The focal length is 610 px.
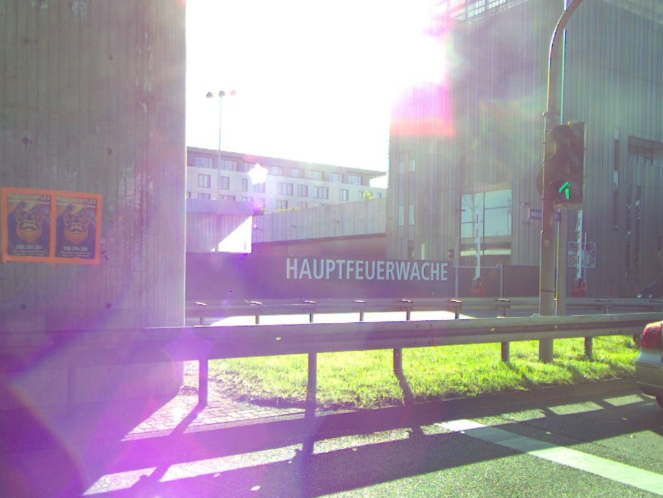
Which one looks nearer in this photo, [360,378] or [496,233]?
[360,378]

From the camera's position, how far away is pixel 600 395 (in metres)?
7.81

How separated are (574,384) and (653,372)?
1.98m

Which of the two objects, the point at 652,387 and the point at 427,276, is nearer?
the point at 652,387

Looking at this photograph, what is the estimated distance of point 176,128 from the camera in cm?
660

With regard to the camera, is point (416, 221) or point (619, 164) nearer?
point (619, 164)

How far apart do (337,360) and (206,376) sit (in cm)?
181

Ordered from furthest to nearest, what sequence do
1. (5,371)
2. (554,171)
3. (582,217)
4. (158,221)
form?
(582,217) → (554,171) → (158,221) → (5,371)

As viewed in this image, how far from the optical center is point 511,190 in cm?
5037

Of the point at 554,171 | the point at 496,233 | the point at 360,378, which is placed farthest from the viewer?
the point at 496,233

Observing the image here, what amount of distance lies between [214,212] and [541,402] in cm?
2416

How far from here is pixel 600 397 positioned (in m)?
7.67

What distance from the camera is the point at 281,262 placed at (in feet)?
105

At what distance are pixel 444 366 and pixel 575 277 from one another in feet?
117

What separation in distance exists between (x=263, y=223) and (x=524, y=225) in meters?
36.8

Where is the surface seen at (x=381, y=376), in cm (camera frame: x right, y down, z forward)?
(54, 139, 701)

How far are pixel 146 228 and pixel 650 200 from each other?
56.6 metres

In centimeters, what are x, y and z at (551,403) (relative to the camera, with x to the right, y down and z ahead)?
(239, 166, 719)

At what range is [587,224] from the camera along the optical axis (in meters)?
49.6

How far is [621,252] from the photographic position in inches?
2085

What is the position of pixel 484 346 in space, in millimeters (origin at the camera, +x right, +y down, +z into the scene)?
(2282, 1441, 9783)

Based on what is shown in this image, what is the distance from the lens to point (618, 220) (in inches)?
2057

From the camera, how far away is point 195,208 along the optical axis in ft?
94.6
